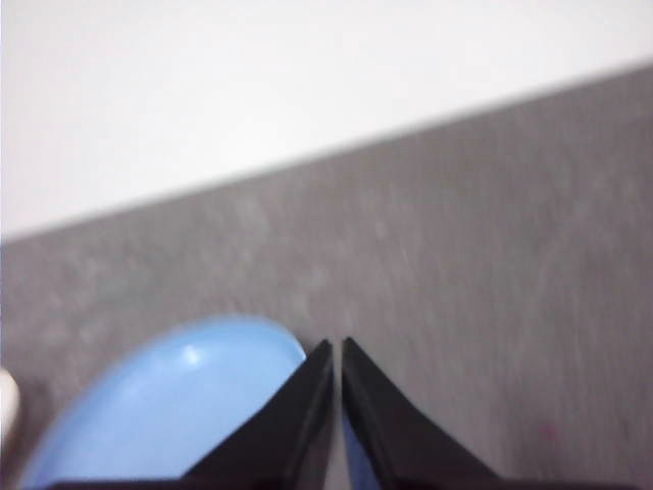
Distance from the jaw tips to the white plate seen at (7, 404) along the approach axis? No need to be exact. -> 21 cm
How far do you have to raise or lower the gripper, in its own frame, to point straight at the blue plate seen at (173, 398)? No need to be exact. -> 17 cm down
To aim at the white plate seen at (7, 404), where should the TCP go, across and up or down? No need to be exact. -> 28 cm left, then 19 cm down
Relative to the hand, does the blue plate seen at (173, 398) fall on the left or right? -> Left
What's the z-distance of the blue plate seen at (173, 398) from the camera? No need to be exact. -> 35 cm
